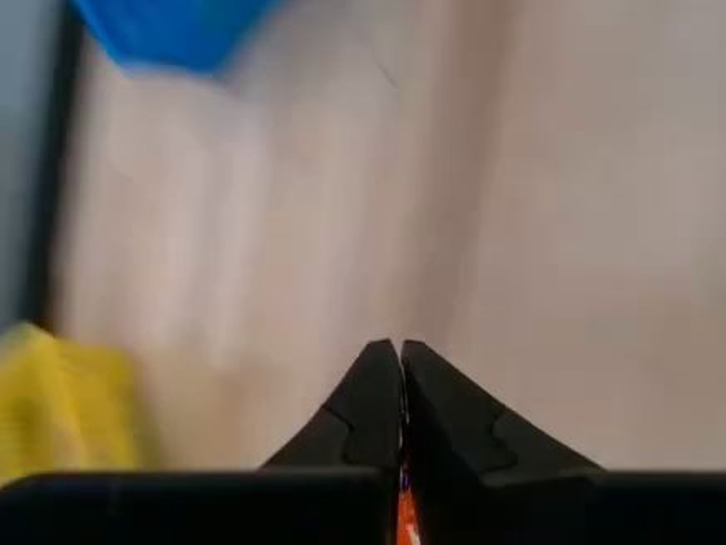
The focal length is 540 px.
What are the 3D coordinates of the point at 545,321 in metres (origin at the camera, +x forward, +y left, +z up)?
(0.216, -0.073, -0.020)

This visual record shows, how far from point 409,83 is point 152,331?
19.8 cm

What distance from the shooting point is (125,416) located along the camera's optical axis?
29.6 centimetres

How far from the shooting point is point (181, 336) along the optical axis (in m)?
0.299

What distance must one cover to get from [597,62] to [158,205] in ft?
0.781

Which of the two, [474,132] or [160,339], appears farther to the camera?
[160,339]

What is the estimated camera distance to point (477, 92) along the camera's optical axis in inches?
9.15

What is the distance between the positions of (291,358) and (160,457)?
0.107 meters

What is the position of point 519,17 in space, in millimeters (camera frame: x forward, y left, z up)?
(226, -65, 107)

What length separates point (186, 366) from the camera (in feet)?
0.970

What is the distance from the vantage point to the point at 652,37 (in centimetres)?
20.4

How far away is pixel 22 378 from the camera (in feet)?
1.020

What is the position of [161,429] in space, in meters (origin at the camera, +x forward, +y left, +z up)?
(0.301, 0.114, -0.089)

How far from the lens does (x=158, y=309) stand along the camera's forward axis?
0.308m

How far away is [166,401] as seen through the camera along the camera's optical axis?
0.301 m

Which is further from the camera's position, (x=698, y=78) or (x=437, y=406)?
(x=698, y=78)

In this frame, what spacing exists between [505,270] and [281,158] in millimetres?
127

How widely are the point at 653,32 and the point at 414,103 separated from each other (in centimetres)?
9.7

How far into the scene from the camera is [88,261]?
0.336 meters

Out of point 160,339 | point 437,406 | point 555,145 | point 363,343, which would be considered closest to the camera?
point 437,406

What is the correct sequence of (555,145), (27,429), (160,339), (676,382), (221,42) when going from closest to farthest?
(676,382)
(555,145)
(221,42)
(160,339)
(27,429)

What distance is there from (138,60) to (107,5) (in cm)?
4.9

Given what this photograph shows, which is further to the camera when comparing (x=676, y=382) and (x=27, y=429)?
(x=27, y=429)
